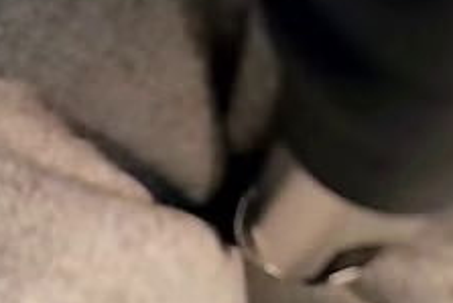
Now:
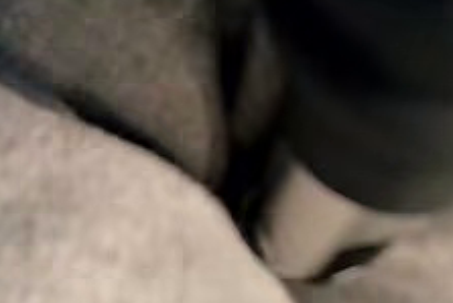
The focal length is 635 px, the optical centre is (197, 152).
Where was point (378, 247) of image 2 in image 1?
on the gripper
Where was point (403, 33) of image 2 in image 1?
on the gripper
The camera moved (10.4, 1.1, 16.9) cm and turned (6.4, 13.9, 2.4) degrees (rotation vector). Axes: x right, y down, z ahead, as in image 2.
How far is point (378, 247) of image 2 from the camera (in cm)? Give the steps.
Same point in image 1: it moves with the camera, so can't triangulate
Depth: about 8.6 cm
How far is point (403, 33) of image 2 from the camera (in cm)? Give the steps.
Same point in image 1: it moves with the camera, so can't triangulate
Depth: about 5.9 cm
